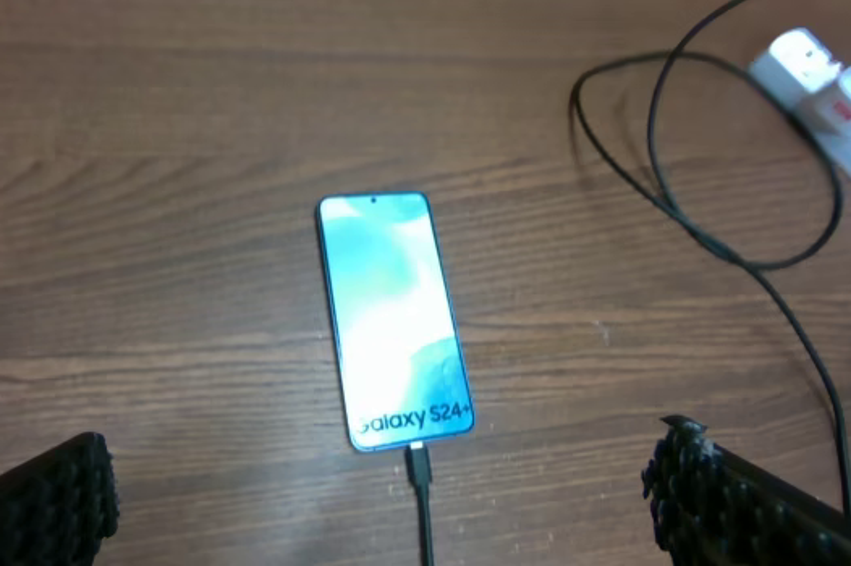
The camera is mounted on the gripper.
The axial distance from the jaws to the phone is 20.6 centimeters.
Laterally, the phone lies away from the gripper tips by 1.6 centimeters to the right.
